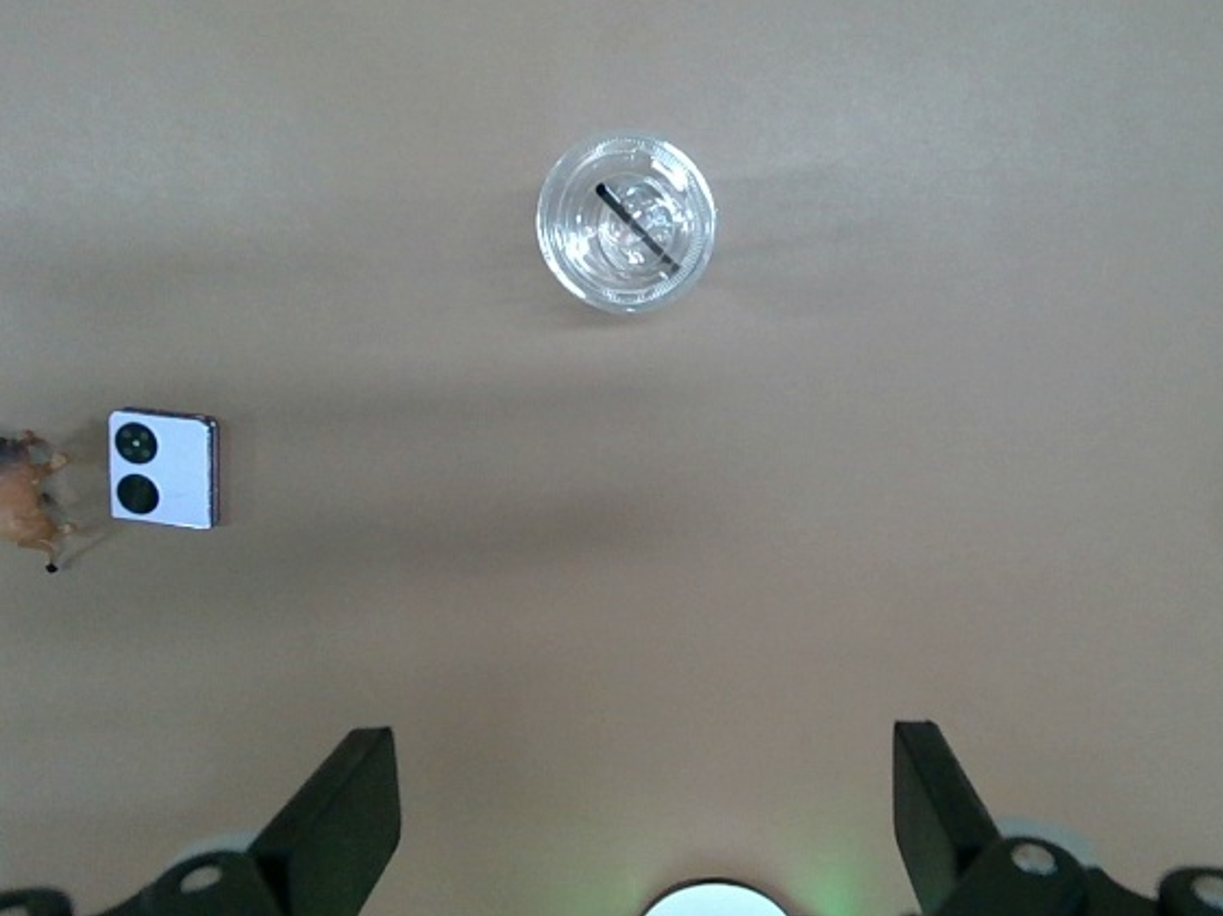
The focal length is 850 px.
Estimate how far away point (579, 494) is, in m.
0.64
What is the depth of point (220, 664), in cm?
67.8
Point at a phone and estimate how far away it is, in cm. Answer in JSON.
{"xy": [164, 468], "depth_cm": 62.8}
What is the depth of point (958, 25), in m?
0.57
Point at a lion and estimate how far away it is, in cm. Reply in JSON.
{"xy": [29, 494], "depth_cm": 61.5}
